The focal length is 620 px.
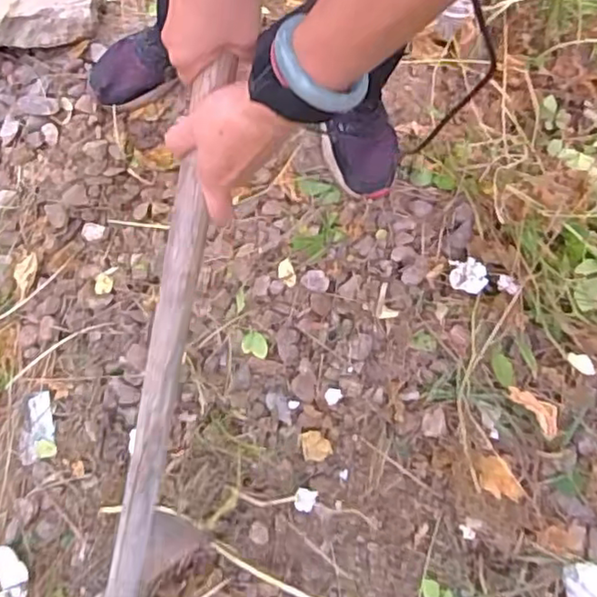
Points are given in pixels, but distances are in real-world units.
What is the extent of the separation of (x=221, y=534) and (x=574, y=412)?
16.55 inches

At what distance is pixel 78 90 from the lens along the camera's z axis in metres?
0.78

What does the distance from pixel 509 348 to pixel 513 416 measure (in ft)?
0.27

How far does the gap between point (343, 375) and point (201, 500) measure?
22.3cm

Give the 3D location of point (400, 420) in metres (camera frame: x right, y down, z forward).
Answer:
(0.113, 0.137, 0.794)

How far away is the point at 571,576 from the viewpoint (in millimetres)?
786

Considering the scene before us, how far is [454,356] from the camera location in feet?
2.55

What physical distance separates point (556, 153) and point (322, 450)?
51.8 cm

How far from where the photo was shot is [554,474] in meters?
0.80

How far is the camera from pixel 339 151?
0.80 metres

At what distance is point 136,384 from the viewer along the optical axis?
77.3 centimetres

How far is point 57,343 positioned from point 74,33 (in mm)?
418

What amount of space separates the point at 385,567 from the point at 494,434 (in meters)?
0.20

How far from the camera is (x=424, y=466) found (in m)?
0.81

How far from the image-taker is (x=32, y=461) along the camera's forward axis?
0.76 metres

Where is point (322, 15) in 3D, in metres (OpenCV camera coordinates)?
(0.013, -0.153, 0.323)

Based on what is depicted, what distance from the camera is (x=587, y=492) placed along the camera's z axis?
799mm

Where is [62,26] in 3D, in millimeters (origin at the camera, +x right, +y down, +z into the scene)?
(-316, -362, 754)
